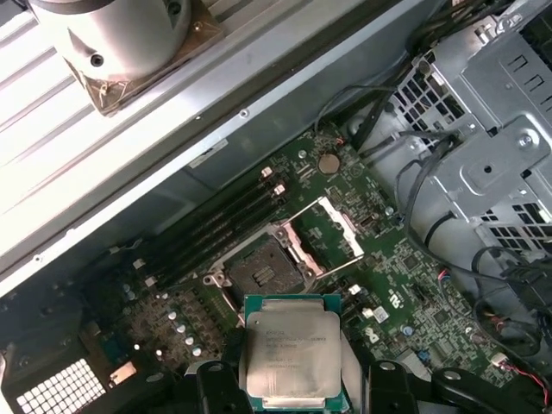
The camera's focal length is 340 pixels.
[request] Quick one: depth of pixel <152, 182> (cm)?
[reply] 18.7
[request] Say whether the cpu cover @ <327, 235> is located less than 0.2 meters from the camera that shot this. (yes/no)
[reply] No
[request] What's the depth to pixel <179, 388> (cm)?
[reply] 10.6
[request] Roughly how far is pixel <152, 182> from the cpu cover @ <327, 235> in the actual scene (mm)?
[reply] 190
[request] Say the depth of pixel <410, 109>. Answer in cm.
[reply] 32.5
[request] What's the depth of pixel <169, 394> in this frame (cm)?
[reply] 10.4
